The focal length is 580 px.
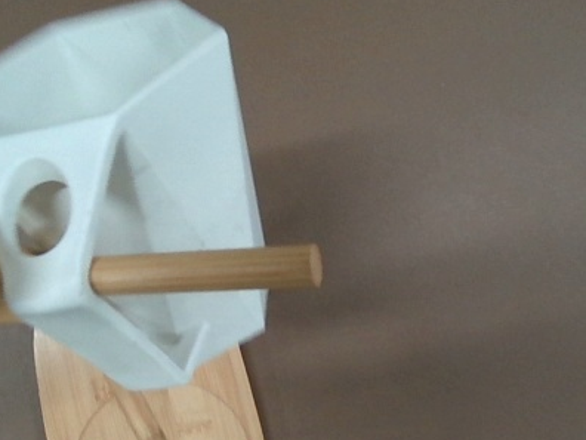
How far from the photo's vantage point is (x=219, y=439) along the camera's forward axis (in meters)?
0.378

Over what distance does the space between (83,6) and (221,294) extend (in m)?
0.326

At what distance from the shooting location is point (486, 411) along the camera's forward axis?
1.349 ft

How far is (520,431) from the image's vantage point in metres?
0.412

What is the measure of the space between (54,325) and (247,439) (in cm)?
26.9

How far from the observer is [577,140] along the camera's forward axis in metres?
0.451

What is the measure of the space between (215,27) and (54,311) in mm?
96

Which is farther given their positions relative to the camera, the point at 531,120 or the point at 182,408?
the point at 531,120

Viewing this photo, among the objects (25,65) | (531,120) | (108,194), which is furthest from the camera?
(531,120)

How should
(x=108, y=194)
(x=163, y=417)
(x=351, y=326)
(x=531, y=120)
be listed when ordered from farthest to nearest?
1. (x=531, y=120)
2. (x=351, y=326)
3. (x=163, y=417)
4. (x=108, y=194)

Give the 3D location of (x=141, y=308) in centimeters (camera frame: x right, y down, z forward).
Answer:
(-4.2, 2.5, 15.7)

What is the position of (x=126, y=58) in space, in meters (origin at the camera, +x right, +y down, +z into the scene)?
(-0.051, -0.049, 0.184)

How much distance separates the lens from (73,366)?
1.226 feet

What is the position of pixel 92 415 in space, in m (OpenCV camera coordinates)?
(-0.133, 0.129, 0.371)

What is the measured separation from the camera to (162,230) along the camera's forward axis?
0.162m

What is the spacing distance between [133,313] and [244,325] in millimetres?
41

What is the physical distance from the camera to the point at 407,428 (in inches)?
15.84

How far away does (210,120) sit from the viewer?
17.2 cm

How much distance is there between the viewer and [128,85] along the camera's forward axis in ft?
0.598

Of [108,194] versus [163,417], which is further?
[163,417]

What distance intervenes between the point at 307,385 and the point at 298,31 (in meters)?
0.257

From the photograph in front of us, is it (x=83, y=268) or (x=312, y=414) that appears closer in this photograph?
(x=83, y=268)

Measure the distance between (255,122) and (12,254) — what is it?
0.294m
